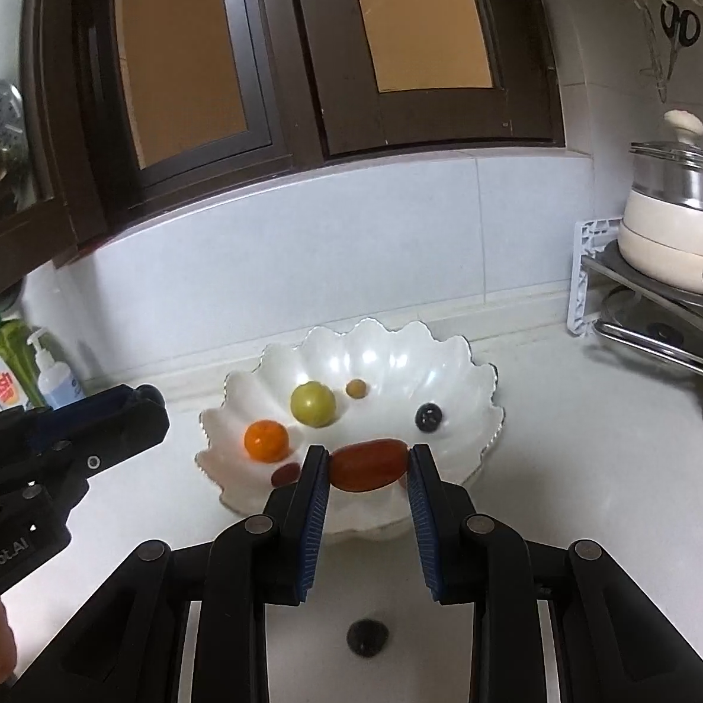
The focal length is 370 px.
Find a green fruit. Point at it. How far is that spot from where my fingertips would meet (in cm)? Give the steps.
Where the fingertips would meet: at (370, 457), depth ≈ 12.9 cm
Green fruit: at (313, 403), depth ≈ 36.6 cm
Forward = object depth - fingertip depth = 36.6 - 12.9 = 23.7 cm
Right of the fingertips ≈ -5.7 cm
Down from the fingertips ≈ 1.1 cm
Total distance = sqrt(forward^2 + right^2 + down^2) = sqrt(23.7^2 + (-5.7)^2 + 1.1^2) = 24.4 cm
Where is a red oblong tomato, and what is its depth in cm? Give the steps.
Pixel: (369, 465)
Opposite edges: (365, 441), (373, 490)
Size in pixels = sqrt((373 - 365)^2 + (490 - 441)^2) = 50 px
Physical size ≈ 1.7 cm
Distance from the camera = focal length * physical size / size in pixels = 370 * 1.7 / 50 = 12.6 cm
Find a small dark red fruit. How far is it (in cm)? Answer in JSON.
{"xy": [286, 472], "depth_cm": 32.1}
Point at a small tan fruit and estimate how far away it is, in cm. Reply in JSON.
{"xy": [355, 388], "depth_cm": 41.2}
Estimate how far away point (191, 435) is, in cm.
41.8
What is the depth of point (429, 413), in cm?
34.4
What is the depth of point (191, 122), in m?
0.430
